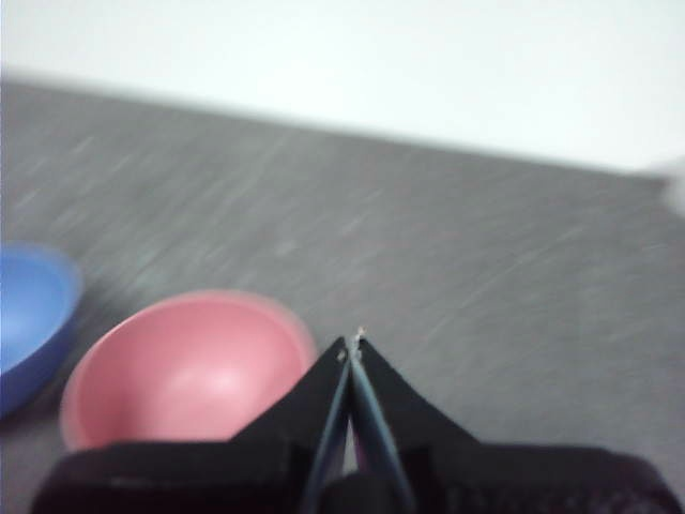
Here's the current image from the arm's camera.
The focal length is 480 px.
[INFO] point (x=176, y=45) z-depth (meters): 0.782
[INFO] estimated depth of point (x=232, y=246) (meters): 0.537
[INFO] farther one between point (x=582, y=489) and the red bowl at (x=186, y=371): red bowl at (x=186, y=371)
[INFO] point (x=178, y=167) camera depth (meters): 0.666
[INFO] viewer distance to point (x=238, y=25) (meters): 0.747
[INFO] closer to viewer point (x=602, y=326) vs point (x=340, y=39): point (x=602, y=326)
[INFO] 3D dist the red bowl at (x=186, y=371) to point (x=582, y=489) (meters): 0.361
